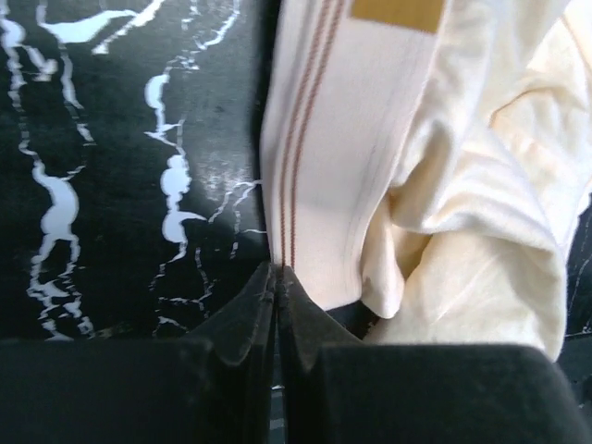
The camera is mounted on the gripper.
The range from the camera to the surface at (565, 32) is 0.166 m.
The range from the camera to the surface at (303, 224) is 0.143 m.
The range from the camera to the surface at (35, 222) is 0.110 m.
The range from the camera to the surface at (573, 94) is 0.175 m.
